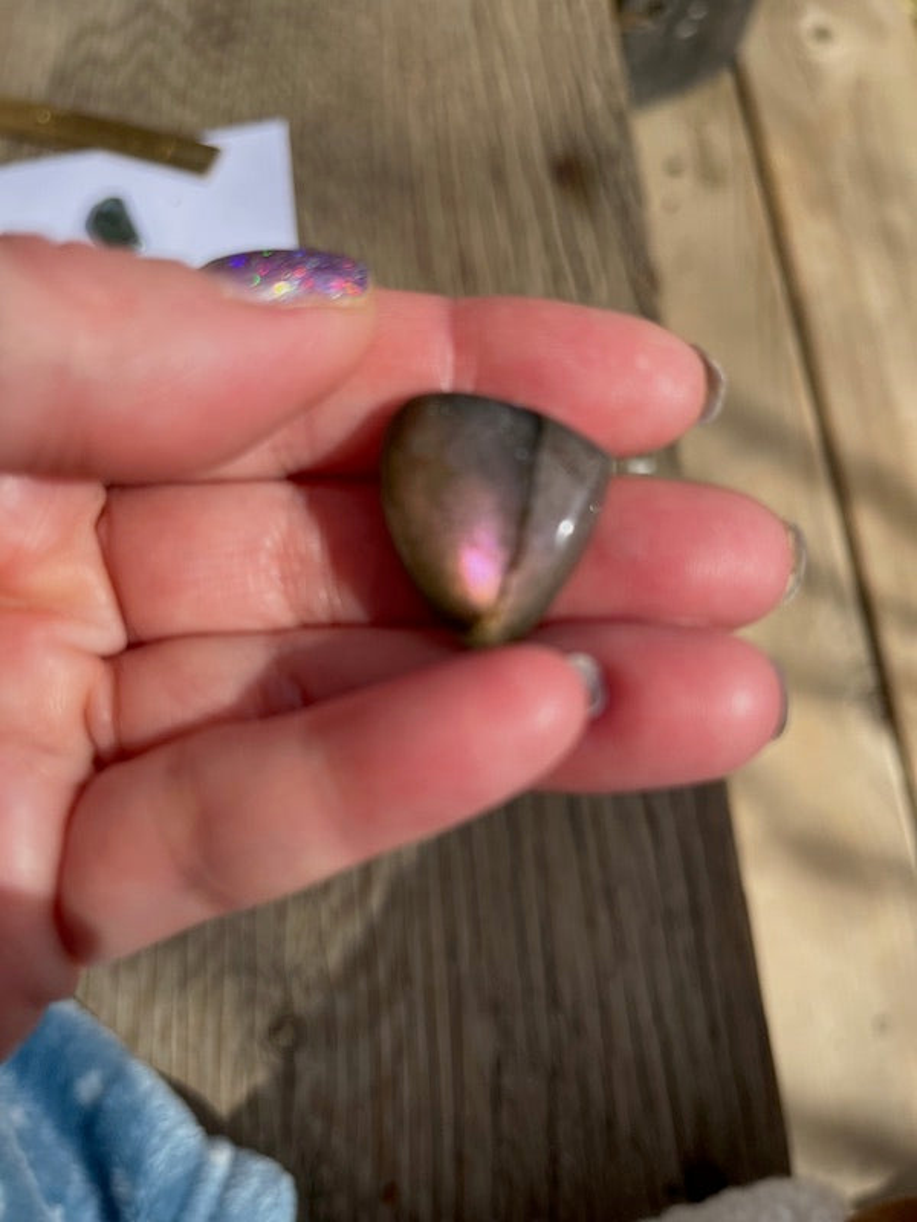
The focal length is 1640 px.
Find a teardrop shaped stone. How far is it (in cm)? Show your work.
Position in the image: (489, 507)
Endpoints: (453, 394), (526, 630)
Size in pixels = √((526 - 453)² + (630 - 394)²) = 247 px
Actual size ≈ 2.5 cm
Depth = focal length · actual size / size in pixels = 1640 · 2.5 / 247 = 16.6 cm
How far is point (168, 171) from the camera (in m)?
0.226
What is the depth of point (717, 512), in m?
0.172
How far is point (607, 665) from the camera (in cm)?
16.0
